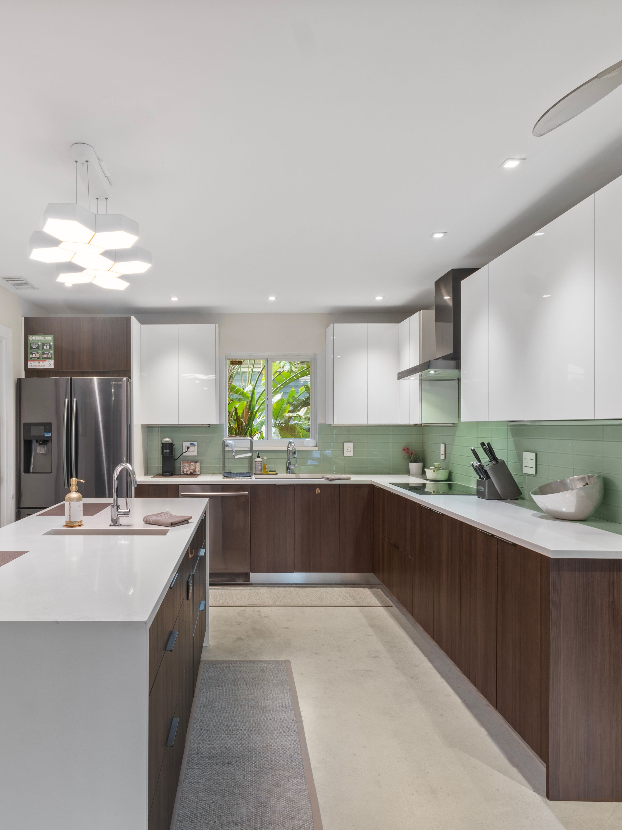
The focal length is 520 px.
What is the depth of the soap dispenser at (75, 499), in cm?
237.0
